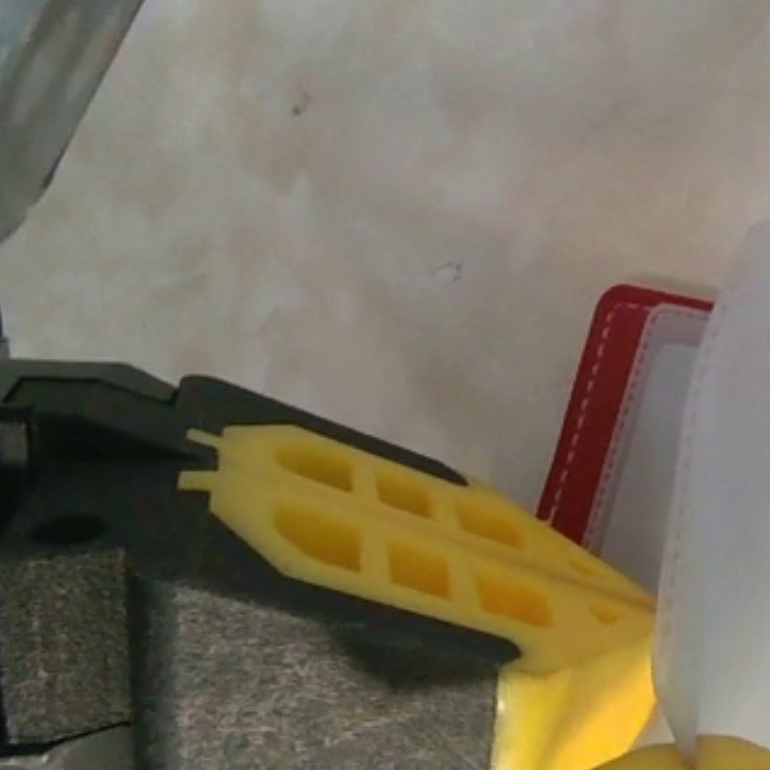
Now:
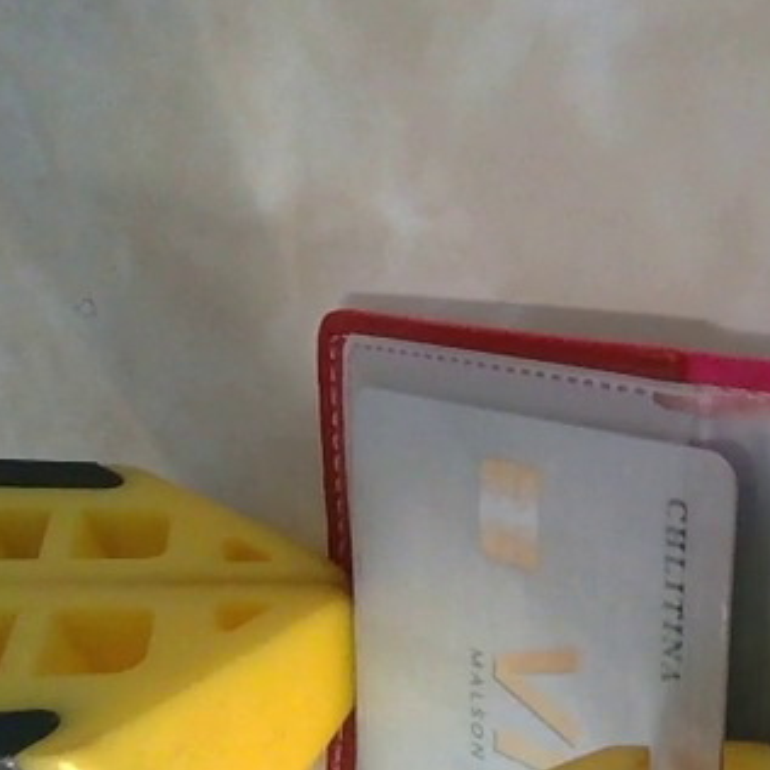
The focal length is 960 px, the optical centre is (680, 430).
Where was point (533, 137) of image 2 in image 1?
out of view
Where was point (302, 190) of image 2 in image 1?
out of view
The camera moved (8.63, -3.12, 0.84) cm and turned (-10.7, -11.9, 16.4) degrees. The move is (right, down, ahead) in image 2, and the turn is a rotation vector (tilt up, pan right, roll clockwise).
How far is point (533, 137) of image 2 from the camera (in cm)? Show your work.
In image 1: out of view, so can't triangulate
Estimated depth ≈ 10.2 cm
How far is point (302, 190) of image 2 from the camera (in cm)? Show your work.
In image 1: out of view, so can't triangulate
Estimated depth ≈ 12.6 cm
